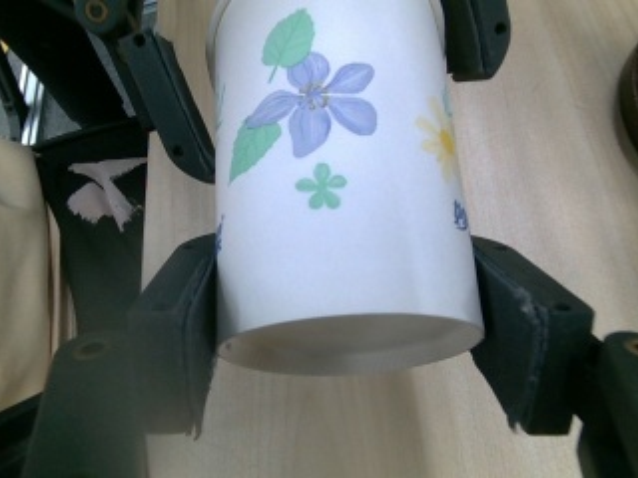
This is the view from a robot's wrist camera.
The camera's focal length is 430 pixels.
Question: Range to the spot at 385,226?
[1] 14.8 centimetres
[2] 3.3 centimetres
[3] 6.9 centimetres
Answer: [3] 6.9 centimetres

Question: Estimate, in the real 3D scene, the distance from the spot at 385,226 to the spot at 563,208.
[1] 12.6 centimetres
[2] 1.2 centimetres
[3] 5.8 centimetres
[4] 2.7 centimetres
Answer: [1] 12.6 centimetres

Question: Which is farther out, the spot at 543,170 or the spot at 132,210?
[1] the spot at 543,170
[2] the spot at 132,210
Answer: [2] the spot at 132,210

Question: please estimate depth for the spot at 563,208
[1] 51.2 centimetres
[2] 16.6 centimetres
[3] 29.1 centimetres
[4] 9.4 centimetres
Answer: [2] 16.6 centimetres

